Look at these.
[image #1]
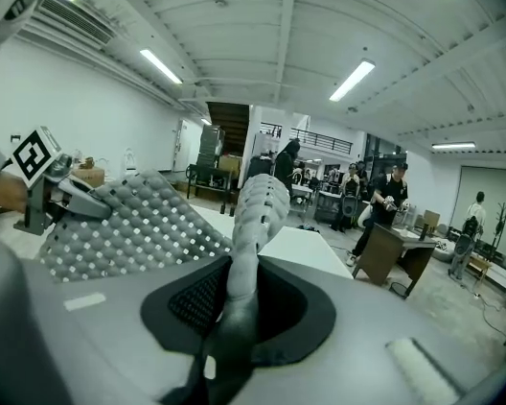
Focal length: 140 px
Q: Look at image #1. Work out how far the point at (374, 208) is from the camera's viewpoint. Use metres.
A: 2.00
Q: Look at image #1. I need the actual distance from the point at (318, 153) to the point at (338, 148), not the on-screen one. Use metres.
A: 0.81
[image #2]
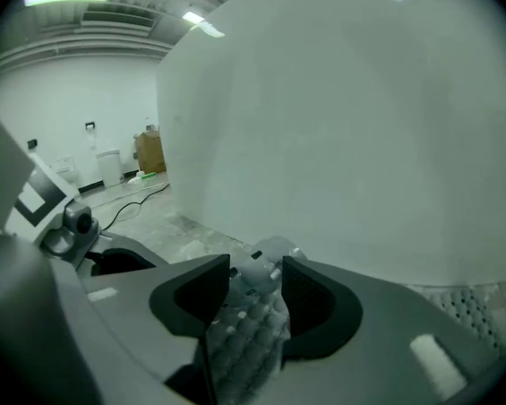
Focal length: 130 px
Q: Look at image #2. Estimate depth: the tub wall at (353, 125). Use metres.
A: 0.13
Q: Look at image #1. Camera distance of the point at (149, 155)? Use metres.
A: 3.49
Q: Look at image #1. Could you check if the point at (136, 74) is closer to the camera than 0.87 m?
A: no
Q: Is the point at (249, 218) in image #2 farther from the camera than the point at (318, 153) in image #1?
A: no
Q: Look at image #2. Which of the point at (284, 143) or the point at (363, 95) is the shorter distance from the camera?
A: point at (363, 95)
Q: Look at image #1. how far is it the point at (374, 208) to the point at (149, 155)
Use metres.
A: 5.37
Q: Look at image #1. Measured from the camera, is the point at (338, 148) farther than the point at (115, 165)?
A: yes
